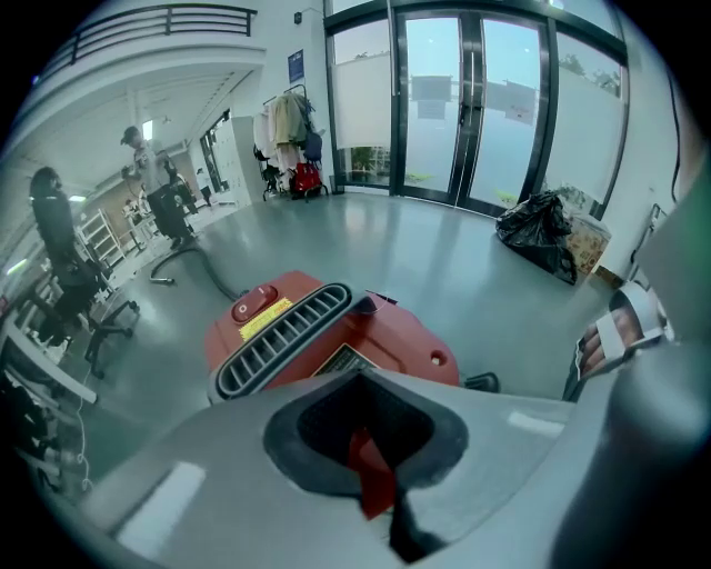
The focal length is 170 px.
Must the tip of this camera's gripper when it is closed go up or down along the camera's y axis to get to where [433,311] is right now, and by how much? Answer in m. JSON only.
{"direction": "down", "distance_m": 0.059}

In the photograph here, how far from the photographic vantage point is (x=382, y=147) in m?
1.70

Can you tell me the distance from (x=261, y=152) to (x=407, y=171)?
204.3 cm

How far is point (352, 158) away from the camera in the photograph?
78.25 inches

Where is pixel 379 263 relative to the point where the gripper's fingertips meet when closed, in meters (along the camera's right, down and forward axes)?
(0.119, -0.172, 0.810)

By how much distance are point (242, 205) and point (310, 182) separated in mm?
1908

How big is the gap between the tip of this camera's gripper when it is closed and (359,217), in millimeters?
1512

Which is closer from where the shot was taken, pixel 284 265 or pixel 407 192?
pixel 284 265

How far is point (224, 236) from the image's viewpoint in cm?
143.0

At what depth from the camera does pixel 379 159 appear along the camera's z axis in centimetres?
182.0

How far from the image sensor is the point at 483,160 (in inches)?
47.43

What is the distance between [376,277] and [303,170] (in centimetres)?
186.8

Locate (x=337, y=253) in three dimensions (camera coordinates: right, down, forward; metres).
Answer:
(-0.120, -0.193, 1.014)

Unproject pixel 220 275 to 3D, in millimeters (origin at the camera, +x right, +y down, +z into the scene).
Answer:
(-903, -67, 925)

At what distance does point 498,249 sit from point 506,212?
45.2 centimetres

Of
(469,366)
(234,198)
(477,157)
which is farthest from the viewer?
(234,198)

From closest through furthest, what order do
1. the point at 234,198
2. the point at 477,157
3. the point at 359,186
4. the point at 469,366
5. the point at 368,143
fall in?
the point at 469,366 < the point at 477,157 < the point at 368,143 < the point at 359,186 < the point at 234,198

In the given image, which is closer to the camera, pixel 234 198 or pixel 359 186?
pixel 359 186

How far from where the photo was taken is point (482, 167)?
49.26 inches

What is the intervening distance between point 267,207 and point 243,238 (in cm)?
102.2

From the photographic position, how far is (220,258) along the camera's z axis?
109.2 centimetres

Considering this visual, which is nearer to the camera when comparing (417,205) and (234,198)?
(417,205)

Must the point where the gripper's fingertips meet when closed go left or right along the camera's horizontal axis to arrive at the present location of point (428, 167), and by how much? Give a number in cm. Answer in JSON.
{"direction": "right", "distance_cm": 80.5}

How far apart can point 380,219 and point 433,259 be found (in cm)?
68.4

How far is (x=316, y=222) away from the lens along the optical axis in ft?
4.65

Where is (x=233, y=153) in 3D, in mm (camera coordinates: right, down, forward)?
(-2125, -2278, 2040)

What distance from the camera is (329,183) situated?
83.91 inches
